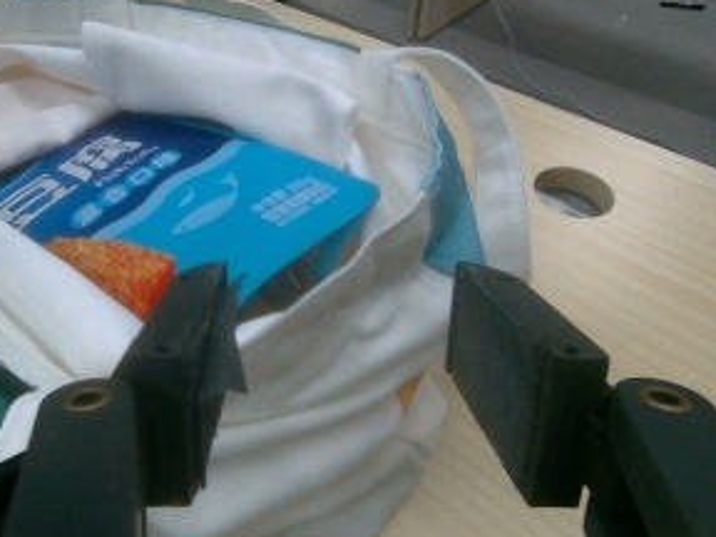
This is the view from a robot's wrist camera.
What's the distance to the surface at (620,396) from the camera position? Answer: Around 7.1cm
Please tell me the depth of the surface at (232,461) as seen from the camera. Answer: Around 15.9cm
So how far away from us is the surface at (650,21) in this picture? Answer: Around 223.6cm
Any idea how far the surface at (620,396) is from the surface at (476,237)? Answer: Around 13.4cm
Depth reading at the surface at (615,493)? Answer: Around 7.1cm
